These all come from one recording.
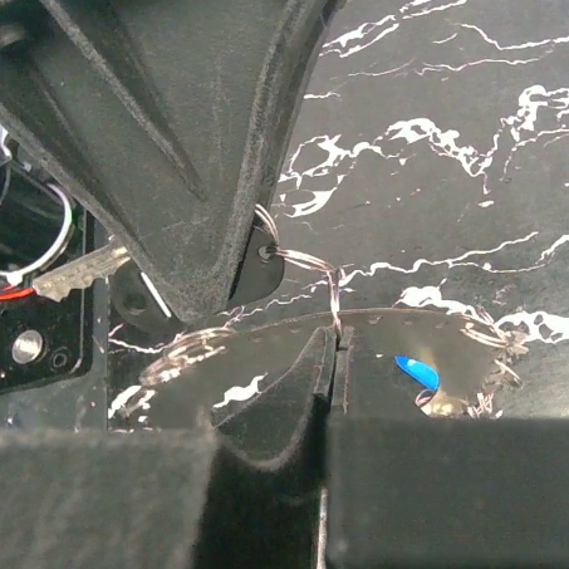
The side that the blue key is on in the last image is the right.
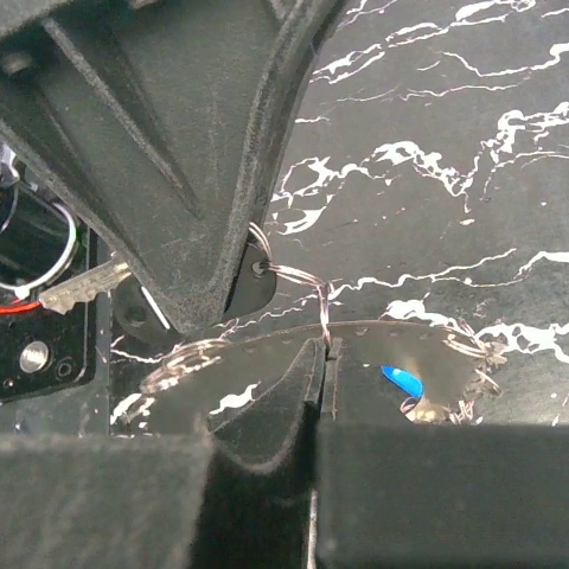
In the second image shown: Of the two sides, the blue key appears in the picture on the right.
